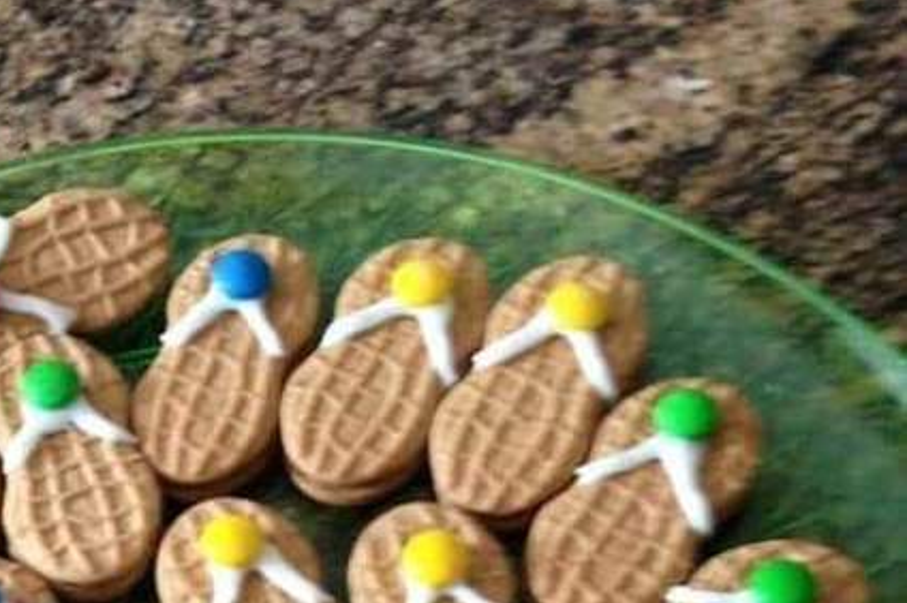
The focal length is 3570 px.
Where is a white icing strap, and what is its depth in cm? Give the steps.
Position in the image: (396, 311)
Opposite edges: (334, 319), (450, 341)
Span in the image = √((450 - 334)² + (341 - 319)²) = 118 px
Physical span ≈ 2.4 cm
Depth = focal length × physical span / span in the image = 3570 × 2.4 / 118 = 72.6 cm
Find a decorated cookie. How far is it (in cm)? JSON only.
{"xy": [20, 279], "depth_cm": 75.6}
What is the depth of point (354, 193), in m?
0.761
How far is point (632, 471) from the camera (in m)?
0.713
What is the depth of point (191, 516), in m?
0.720
